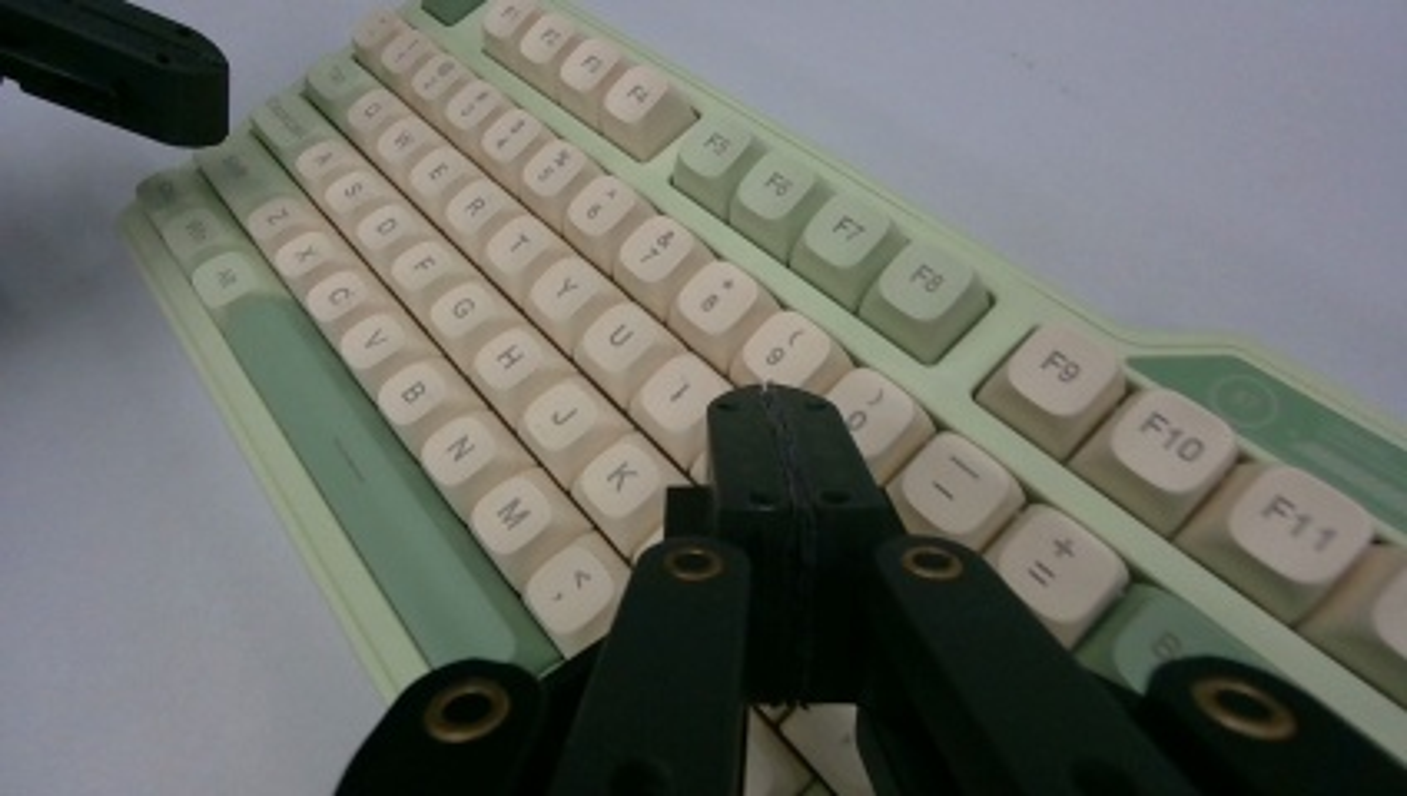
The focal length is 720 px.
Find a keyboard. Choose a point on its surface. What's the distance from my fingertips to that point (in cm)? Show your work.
Where the fingertips would meet: at (759, 439), depth: about 11.2 cm
Keyboard: at (499, 247), depth: about 16.4 cm
Ahead = object depth - fingertip depth = 16.4 - 11.2 = 5.2 cm
Right of the fingertips: about -5.5 cm
Down from the fingertips: about -4.1 cm
Straight-line distance = sqrt(ahead^2 + right^2 + down^2) = sqrt(5.2^2 + (-5.5)^2 + (-4.1)^2) = 8.6 cm
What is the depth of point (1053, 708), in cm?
5.1
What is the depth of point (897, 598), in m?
0.064
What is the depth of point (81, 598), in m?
0.171
